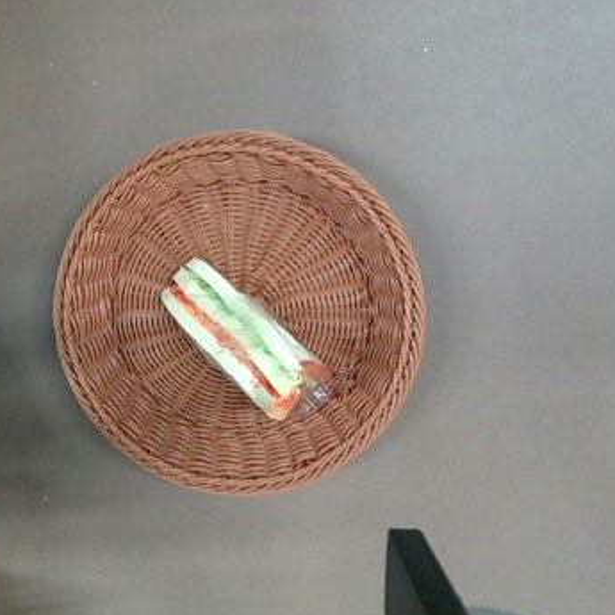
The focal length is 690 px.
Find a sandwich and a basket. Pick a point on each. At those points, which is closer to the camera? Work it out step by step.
Sandwich: at (245, 337), depth ≈ 50.4 cm
Basket: at (127, 236), depth ≈ 57.3 cm
Depths: 50.4 < 57.3
Answer: sandwich
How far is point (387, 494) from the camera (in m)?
0.624
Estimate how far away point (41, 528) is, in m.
0.658
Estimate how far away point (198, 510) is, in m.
0.642
